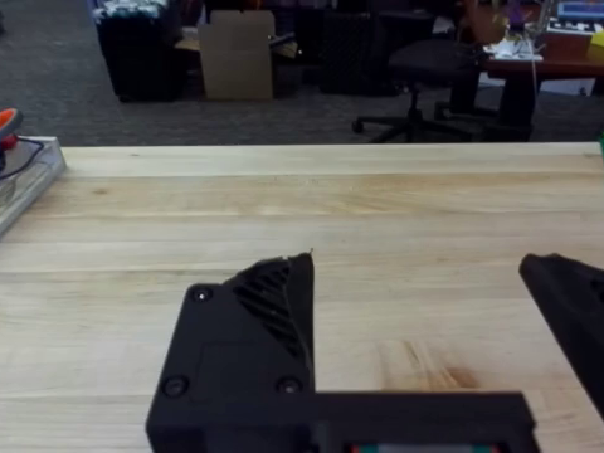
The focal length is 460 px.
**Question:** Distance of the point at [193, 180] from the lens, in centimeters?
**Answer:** ~58.6 cm.

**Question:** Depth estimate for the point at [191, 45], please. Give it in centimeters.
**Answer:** ~317.5 cm.

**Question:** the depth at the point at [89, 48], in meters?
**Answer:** ~4.374 m.

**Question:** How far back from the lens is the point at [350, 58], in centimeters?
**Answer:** ~312.6 cm.

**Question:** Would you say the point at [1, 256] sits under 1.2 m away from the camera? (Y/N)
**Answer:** Y.

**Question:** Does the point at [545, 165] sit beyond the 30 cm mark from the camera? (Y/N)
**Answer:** Y.

